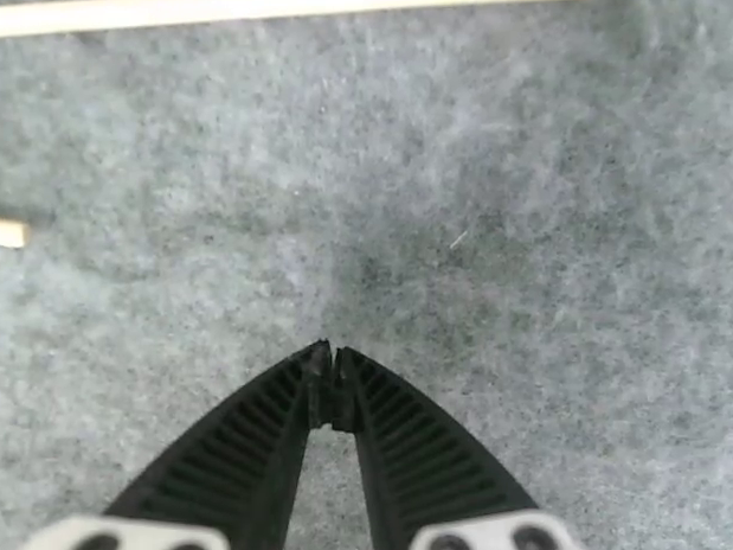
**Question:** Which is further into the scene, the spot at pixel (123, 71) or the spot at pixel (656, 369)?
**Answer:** the spot at pixel (656, 369)

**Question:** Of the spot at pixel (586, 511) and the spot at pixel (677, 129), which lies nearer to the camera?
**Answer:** the spot at pixel (677, 129)

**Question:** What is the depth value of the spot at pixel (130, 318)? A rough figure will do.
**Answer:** 5 inches

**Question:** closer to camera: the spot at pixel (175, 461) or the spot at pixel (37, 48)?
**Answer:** the spot at pixel (175, 461)

